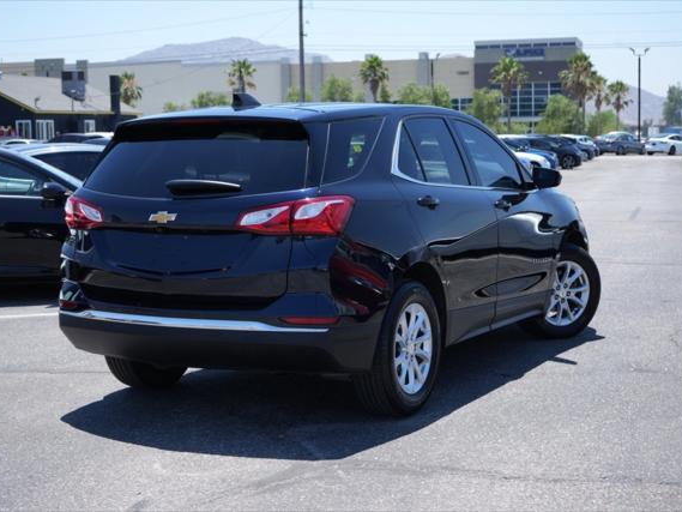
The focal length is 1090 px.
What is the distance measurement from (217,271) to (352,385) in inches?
49.5

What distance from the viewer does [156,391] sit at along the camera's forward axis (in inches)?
269

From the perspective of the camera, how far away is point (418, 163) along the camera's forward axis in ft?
21.4

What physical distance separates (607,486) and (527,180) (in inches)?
136

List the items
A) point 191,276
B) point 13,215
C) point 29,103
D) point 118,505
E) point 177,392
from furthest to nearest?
point 29,103
point 13,215
point 177,392
point 191,276
point 118,505

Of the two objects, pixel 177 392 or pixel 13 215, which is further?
pixel 13 215

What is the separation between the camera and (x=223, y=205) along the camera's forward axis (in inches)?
220

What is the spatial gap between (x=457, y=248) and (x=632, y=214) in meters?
16.7

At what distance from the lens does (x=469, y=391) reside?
6814 mm

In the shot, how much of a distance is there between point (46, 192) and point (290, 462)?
577cm

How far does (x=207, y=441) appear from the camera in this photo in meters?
5.70

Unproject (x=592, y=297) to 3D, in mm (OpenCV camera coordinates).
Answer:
(1980, 330, 8606)

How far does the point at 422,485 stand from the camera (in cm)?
496

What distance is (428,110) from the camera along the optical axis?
693 centimetres

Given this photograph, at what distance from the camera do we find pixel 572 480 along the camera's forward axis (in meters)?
5.03

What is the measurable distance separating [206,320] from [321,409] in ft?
3.56

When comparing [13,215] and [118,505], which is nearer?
[118,505]

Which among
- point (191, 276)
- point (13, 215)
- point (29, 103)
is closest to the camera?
point (191, 276)

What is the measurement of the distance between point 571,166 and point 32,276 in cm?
4609

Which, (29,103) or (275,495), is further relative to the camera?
(29,103)

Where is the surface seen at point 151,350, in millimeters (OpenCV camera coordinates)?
(-1004, 502, 5783)

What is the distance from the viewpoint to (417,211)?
6.24m

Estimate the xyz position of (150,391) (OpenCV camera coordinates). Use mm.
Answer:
(-1193, 848, 6829)
